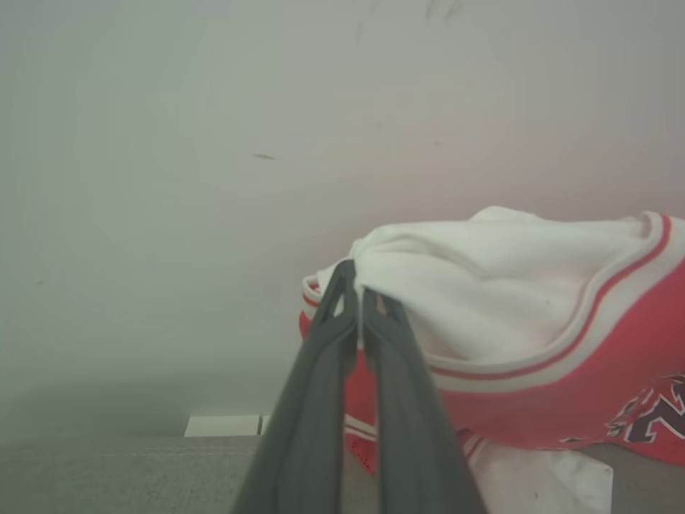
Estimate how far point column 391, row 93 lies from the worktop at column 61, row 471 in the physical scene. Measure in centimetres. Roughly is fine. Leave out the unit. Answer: 33
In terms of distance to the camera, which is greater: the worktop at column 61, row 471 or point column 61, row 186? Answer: point column 61, row 186
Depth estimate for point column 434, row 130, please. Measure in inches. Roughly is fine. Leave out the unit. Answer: 9
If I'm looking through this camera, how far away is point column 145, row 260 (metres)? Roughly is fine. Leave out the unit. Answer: 0.33
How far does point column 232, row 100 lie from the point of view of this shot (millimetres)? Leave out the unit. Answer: 241
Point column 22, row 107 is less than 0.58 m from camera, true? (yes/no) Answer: Yes
